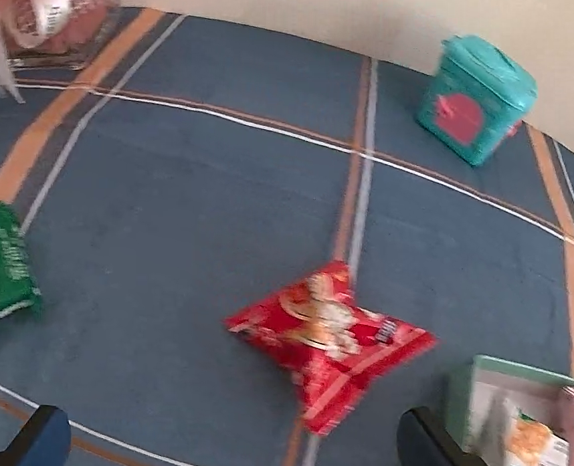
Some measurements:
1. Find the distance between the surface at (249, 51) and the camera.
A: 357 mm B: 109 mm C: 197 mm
A
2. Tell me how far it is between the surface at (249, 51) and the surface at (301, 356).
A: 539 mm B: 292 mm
B
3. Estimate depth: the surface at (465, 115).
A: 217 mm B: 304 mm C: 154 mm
B
